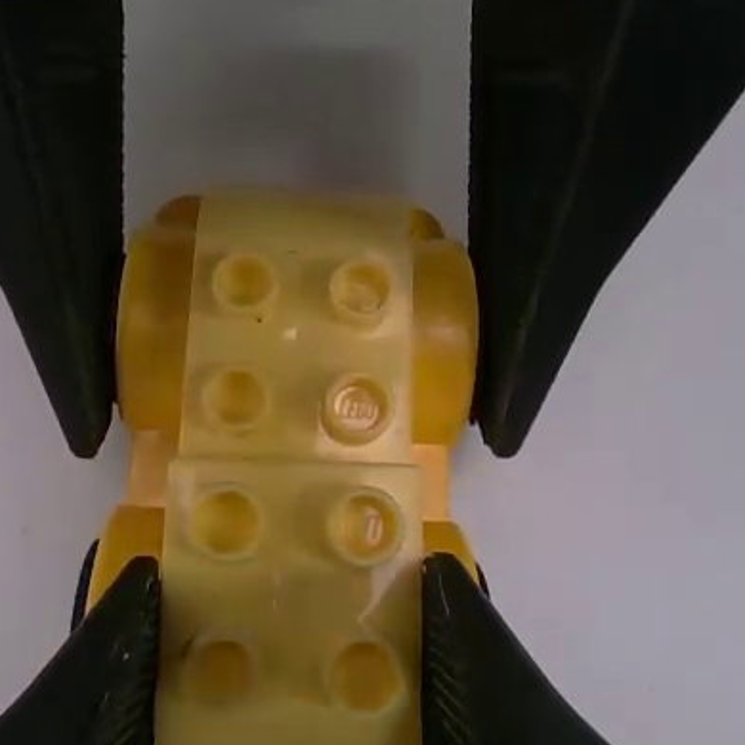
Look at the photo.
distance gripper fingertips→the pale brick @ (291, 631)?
0.7 cm.
